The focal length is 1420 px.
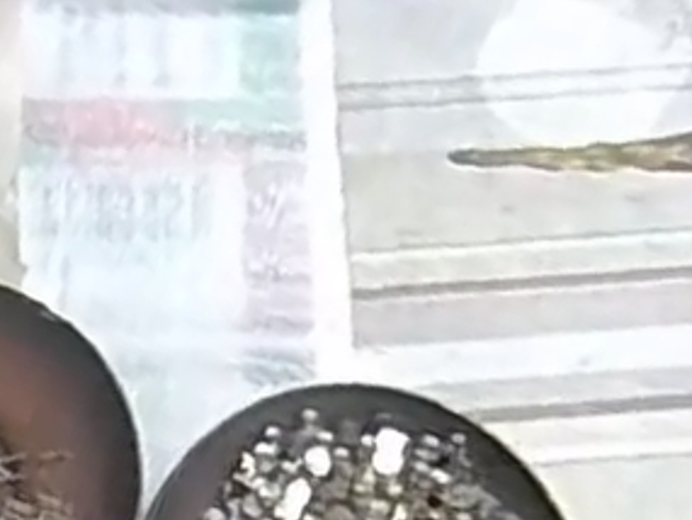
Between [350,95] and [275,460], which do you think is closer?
[275,460]

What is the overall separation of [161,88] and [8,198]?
6.3cm

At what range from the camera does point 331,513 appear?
1.266ft

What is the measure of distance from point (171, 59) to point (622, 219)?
0.149 metres

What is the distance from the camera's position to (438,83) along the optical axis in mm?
464

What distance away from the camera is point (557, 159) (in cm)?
45.6

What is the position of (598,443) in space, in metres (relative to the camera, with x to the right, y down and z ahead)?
(0.071, 0.052, 0.420)

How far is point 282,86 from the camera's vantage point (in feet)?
1.490

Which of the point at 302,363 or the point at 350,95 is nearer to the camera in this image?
the point at 302,363

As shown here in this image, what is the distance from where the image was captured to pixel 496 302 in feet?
1.430

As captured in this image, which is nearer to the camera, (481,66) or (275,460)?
(275,460)

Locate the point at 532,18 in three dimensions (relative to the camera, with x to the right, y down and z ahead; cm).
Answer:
(6.1, -8.0, 47.9)

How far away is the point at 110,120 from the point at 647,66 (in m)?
0.174

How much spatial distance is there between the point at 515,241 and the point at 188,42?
12.2cm

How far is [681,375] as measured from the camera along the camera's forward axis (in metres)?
0.432

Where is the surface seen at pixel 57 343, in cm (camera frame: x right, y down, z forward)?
(-8.1, 2.4, 39.4)

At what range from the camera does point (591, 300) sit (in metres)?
0.440

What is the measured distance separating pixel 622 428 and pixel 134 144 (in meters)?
0.167

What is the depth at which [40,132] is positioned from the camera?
0.435 m

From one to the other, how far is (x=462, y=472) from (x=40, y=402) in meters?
0.117

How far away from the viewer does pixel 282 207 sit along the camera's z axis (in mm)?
433
